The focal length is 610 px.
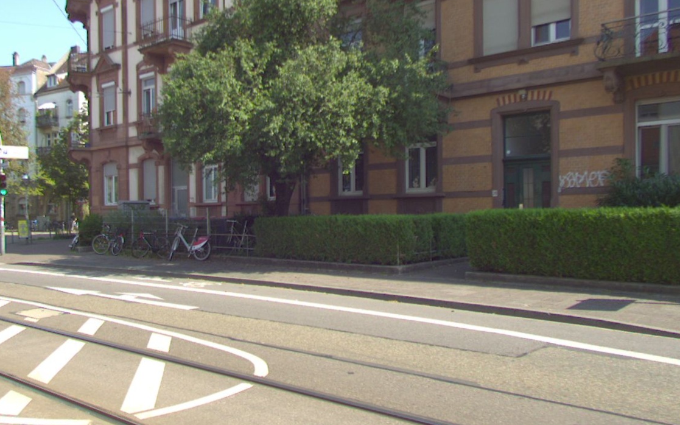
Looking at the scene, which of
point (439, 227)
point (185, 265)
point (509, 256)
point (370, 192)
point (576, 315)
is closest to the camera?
point (576, 315)

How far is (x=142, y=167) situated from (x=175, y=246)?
1052cm

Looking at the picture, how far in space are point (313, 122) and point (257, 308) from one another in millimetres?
5451

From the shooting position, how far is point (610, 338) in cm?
777

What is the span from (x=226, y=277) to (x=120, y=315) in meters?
4.76

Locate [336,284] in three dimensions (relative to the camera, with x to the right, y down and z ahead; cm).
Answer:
(-10, 143, 1256)

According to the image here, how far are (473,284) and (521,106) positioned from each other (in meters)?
6.81

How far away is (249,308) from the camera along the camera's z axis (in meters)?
9.87

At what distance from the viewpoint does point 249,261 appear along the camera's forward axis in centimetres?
1673

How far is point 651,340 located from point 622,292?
9.91ft

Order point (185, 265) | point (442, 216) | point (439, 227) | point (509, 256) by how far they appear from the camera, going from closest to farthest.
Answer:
point (509, 256) < point (439, 227) < point (442, 216) < point (185, 265)

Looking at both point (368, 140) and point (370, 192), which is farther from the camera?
point (370, 192)

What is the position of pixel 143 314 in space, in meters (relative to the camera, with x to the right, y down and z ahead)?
(-3.12, 1.57, 9.34)

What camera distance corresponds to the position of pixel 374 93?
535 inches

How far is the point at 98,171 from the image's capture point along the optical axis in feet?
93.6

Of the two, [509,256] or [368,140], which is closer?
[509,256]

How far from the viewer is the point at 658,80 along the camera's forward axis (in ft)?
49.6

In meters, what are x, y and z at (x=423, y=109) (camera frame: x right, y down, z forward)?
(1.84, -2.28, 14.13)

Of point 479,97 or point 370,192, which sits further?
point 370,192

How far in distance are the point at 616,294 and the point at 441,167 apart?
27.6 ft

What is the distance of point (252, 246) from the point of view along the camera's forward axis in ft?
53.9

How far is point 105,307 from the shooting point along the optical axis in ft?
33.5

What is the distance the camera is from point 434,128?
1555 cm
